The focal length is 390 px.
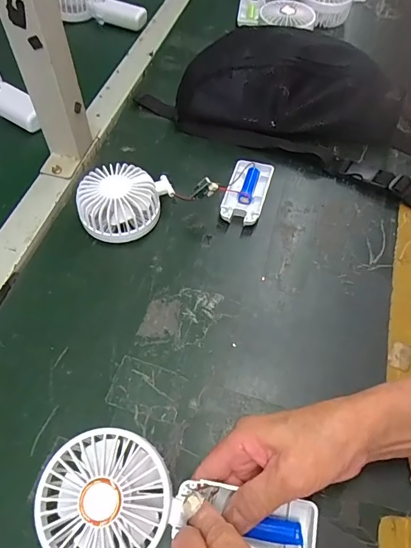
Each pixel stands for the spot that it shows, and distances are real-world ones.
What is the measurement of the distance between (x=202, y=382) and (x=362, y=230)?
245 millimetres

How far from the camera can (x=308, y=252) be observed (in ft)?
1.38

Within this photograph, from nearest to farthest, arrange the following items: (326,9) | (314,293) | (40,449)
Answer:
(40,449), (314,293), (326,9)

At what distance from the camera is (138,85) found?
1.947 ft

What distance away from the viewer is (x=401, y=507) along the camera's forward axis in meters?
0.29

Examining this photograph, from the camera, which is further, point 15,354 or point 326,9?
point 326,9

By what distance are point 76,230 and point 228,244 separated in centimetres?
17.1

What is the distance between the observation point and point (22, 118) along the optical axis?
0.53 m

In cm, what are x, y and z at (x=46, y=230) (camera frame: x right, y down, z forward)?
(-17.6, -4.8, 43.5)

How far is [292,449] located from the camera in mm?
248

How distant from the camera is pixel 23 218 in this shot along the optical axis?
435 mm

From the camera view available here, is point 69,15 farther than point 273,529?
Yes

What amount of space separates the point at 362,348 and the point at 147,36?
0.60 meters

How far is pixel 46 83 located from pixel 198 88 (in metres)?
0.18

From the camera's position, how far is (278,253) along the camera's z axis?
421 mm

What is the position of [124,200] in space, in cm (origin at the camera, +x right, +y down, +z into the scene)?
(-8.3, -7.5, 40.7)

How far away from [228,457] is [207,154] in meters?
0.37

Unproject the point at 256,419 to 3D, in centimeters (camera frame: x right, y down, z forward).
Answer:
(3.6, 10.3, 27.6)

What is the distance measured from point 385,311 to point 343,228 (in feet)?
0.35

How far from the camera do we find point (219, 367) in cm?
35.3

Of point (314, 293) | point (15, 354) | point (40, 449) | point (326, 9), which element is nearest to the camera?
point (40, 449)

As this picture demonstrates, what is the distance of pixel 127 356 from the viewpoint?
0.36 m

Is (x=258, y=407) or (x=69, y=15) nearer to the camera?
(x=258, y=407)
